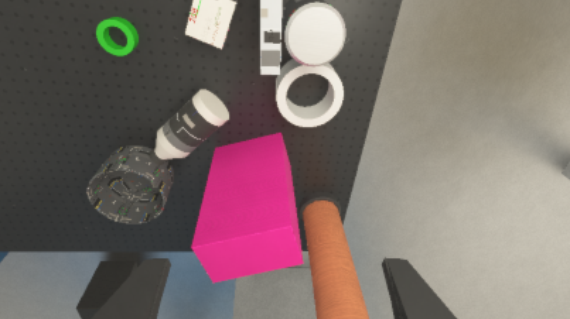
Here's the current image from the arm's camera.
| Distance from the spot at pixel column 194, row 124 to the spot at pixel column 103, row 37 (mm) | 171 |
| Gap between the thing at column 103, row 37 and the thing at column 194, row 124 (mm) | 104 |
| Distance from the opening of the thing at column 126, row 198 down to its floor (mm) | 72 |
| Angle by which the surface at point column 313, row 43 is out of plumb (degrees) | 90 |
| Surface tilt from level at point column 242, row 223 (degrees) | 90 |
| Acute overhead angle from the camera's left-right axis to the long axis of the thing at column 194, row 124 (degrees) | 41 |
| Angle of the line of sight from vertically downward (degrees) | 34 |
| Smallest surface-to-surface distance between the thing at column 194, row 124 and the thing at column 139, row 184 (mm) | 10 |
